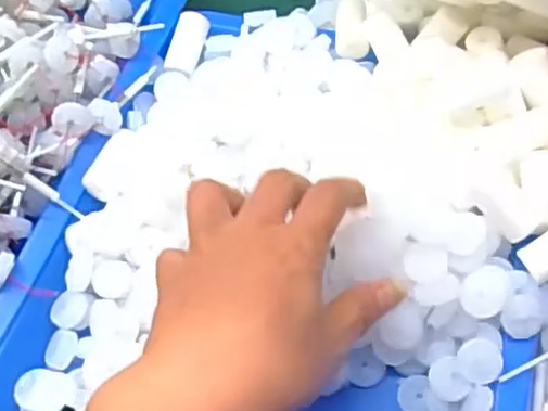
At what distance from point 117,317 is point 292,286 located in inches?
5.03

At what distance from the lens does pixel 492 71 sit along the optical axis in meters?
0.402

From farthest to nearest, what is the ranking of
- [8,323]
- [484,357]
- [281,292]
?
[8,323] → [484,357] → [281,292]

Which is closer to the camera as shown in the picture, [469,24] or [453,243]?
[453,243]

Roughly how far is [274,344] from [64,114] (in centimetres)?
20.7

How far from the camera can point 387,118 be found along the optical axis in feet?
1.349

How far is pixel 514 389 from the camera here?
332 mm

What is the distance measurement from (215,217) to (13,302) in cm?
12.3

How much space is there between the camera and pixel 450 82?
0.410 m

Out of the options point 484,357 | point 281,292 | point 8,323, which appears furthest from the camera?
point 8,323

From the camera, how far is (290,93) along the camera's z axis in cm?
43.9

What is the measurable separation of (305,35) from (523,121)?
0.148m

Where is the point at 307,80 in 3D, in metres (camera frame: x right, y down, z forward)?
(0.020, -0.075, 0.441)

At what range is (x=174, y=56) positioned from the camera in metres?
0.463

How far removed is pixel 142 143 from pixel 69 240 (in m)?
0.068

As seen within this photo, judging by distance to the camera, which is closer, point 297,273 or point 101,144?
point 297,273

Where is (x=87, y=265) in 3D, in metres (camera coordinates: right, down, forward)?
(-0.098, 0.031, 0.390)

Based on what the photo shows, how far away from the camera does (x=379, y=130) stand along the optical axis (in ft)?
1.338

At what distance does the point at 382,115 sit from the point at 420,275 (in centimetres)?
10.9

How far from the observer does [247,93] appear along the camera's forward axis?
0.442m

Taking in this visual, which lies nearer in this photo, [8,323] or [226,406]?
[226,406]

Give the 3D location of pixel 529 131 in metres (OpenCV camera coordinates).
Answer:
(0.133, -0.039, 0.380)

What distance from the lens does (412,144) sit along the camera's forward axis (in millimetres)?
396
